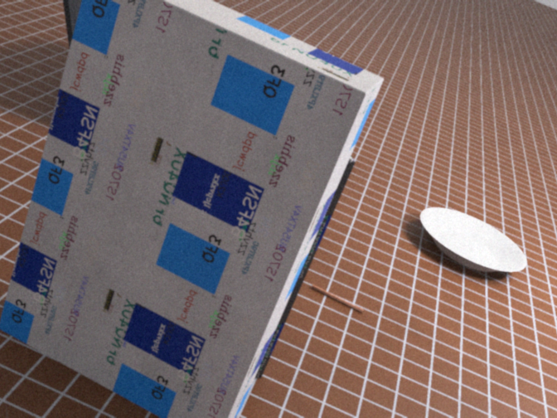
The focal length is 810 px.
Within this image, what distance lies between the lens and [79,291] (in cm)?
60.8

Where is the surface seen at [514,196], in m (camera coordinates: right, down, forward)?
(0.410, -0.022, 1.411)

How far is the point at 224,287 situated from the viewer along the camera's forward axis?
567 millimetres

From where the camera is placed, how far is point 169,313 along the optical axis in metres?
0.589

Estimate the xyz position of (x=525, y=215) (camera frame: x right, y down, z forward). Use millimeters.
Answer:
(407, 10, 1342)

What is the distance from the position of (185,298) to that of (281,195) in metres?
0.111

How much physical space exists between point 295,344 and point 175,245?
0.245m

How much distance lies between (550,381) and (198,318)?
18.80 inches

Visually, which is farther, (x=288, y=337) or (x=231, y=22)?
(x=288, y=337)

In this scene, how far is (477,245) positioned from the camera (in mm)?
1139

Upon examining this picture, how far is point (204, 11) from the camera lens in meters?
0.528

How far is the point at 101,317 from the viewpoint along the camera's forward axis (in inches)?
23.97

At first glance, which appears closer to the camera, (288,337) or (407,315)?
(288,337)

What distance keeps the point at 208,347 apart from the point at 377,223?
0.546m

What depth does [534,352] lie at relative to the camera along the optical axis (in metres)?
0.929

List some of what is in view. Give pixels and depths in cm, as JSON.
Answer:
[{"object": "plate", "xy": [472, 241], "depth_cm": 114.6}]

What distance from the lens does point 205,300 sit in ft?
1.888
